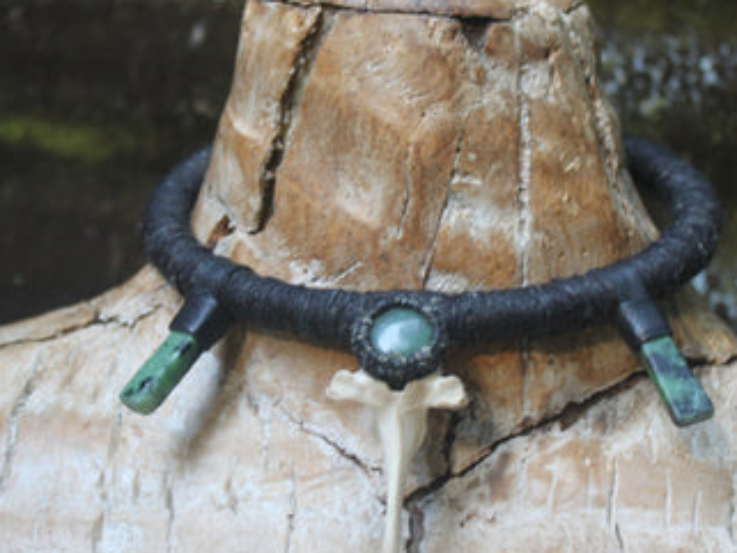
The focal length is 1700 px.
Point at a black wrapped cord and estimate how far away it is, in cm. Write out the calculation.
Position in the image: (446, 308)
Endpoints: (180, 290), (703, 267)
Apparent size = √((703 − 180)² + (290 − 267)²) = 524 px
True size ≈ 12.4 cm
Distance = focal length × true size ÷ apparent size = 1700 × 12.4 ÷ 524 = 40.2 cm
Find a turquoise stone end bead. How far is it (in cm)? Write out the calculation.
Position in the image: (676, 382)
Endpoints: (650, 340), (699, 421)
Apparent size = √((699 − 650)² + (421 − 340)²) = 95 px
True size ≈ 2.2 cm
Distance = focal length × true size ÷ apparent size = 1700 × 2.2 ÷ 95 = 39.4 cm
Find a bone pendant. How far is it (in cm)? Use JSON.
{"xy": [398, 439], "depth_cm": 38.5}
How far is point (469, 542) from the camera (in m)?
0.403
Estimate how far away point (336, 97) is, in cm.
40.8
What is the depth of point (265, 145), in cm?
42.0
